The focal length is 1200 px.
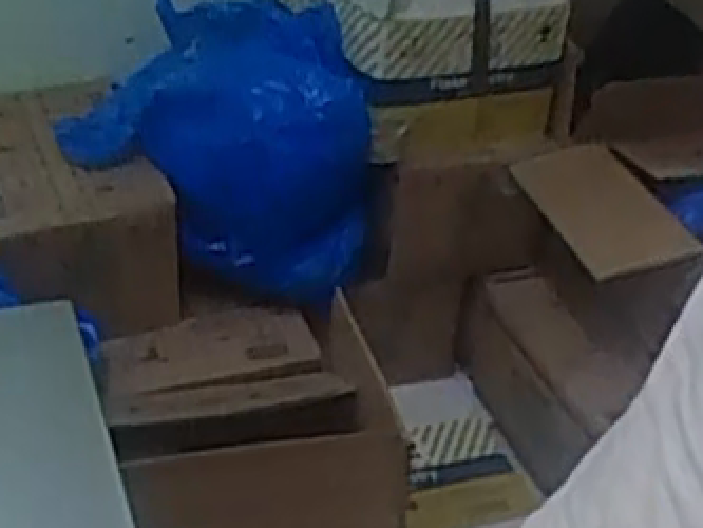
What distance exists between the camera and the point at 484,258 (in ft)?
6.04

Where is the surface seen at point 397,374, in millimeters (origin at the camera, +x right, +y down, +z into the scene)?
(73, 175, 1930)

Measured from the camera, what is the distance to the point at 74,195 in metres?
1.54

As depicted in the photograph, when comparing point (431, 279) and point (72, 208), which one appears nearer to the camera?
point (72, 208)

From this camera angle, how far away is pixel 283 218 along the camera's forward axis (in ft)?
5.38

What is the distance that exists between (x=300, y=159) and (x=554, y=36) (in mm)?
406

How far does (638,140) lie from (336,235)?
0.45 metres

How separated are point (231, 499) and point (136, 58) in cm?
97.9

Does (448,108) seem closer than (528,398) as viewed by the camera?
Yes

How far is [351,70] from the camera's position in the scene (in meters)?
1.62

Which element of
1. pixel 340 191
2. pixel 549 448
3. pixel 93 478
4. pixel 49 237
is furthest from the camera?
pixel 549 448

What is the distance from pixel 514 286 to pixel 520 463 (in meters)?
0.27

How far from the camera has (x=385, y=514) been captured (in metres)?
1.34

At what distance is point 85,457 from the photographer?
2.138ft

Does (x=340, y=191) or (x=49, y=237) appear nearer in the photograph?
(x=49, y=237)

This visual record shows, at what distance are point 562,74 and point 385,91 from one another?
0.29 m

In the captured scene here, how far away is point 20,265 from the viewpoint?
1.51m

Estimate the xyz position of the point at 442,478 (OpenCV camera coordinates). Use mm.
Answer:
(129, 306, 1759)

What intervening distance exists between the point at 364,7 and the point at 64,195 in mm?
471

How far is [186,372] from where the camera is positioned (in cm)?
157.6

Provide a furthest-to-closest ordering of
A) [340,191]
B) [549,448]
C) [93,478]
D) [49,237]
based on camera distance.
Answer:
[549,448]
[340,191]
[49,237]
[93,478]

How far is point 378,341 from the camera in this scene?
1.83 metres

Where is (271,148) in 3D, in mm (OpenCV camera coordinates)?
(-106, -152, 1585)
